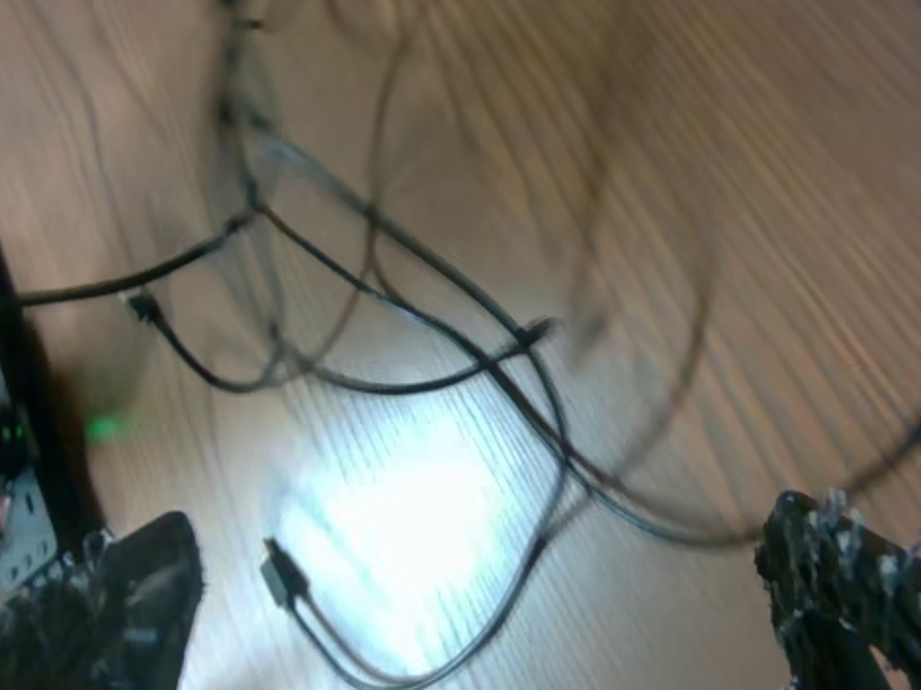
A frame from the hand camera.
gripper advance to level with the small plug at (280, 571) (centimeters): 22.2
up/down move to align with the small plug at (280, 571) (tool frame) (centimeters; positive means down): 22.4
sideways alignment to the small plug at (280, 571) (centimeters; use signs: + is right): -11.4
